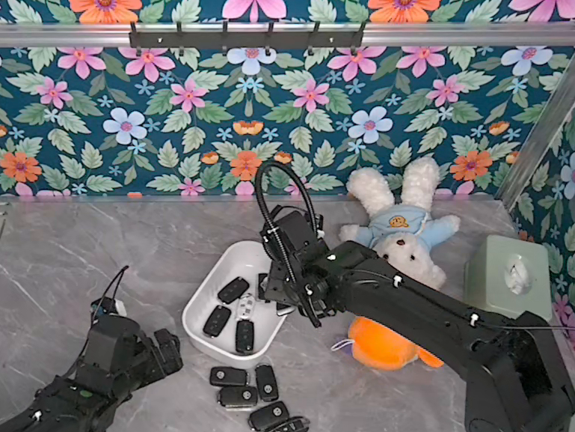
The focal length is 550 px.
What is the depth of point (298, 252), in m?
0.721
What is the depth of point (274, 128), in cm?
112.5
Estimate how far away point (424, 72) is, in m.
1.027
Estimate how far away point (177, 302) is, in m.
1.056
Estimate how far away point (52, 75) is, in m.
1.027
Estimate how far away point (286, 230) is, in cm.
72.2
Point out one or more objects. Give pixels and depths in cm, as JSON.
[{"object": "black car key", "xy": [223, 375], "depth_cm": 94.0}, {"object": "black car key below", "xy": [230, 394], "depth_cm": 92.4}, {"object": "black car key", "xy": [275, 413], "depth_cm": 90.4}, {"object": "black key with chrome trim", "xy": [290, 428], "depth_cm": 88.3}]
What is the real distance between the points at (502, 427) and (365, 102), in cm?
73.4
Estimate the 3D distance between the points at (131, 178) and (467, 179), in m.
0.755
